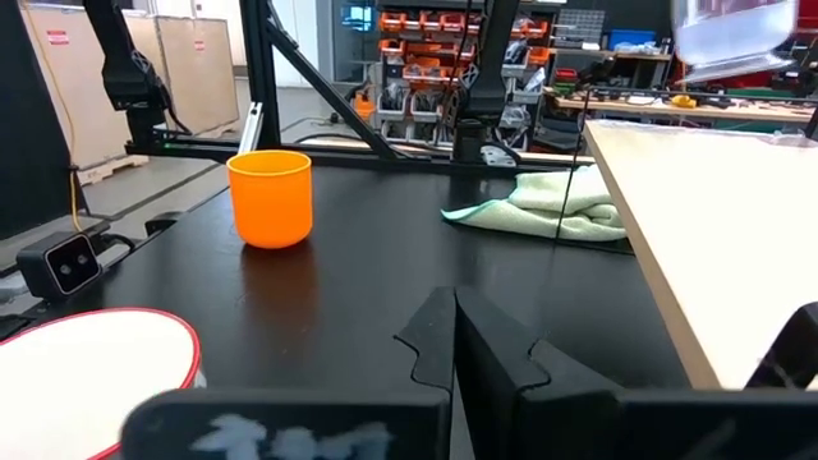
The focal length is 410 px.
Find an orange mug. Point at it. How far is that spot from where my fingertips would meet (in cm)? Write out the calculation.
Where the fingertips would meet: at (452, 302), depth ~ 10.9 cm
Orange mug: at (272, 196), depth ~ 41.7 cm
Ahead = object depth - fingertip depth = 41.7 - 10.9 = 30.8 cm
Right of the fingertips ~ -15.2 cm
Down from the fingertips ~ -5.5 cm
Distance = sqrt(ahead**2 + right**2 + down**2) = sqrt(30.8**2 + (-15.2)**2 + (-5.5)**2) = 34.8 cm
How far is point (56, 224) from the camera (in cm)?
233.8
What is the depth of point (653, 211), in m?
0.213
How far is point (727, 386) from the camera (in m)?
0.105
